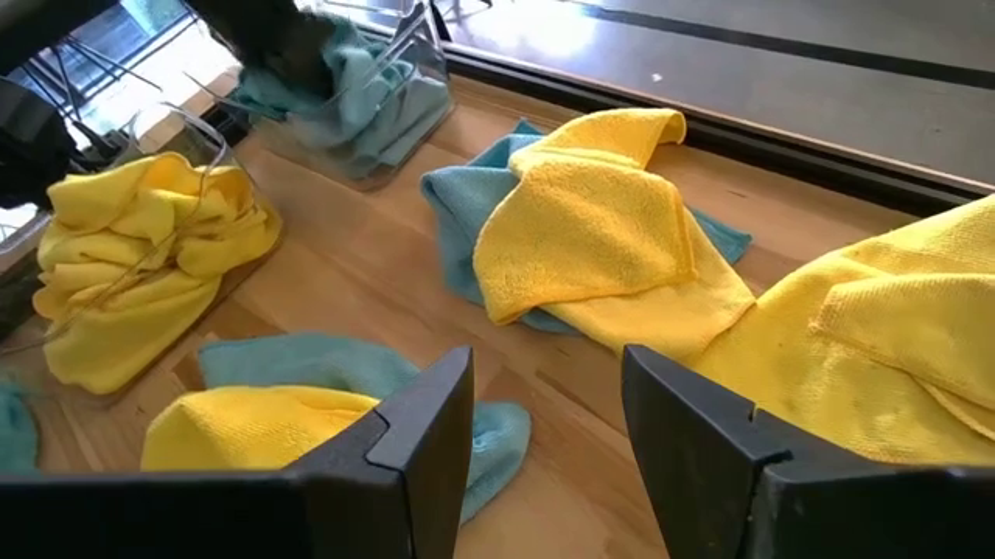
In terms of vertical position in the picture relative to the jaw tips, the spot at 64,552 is further down.
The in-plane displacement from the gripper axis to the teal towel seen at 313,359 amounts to 152 mm left and 127 mm down.
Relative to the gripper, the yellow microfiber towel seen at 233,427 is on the left.
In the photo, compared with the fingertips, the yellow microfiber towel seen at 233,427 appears lower.
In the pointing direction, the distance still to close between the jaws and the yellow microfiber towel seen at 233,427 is 151 mm.
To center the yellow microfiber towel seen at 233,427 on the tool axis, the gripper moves 174 mm left and 131 mm down.
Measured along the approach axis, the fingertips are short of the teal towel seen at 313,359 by 225 mm.
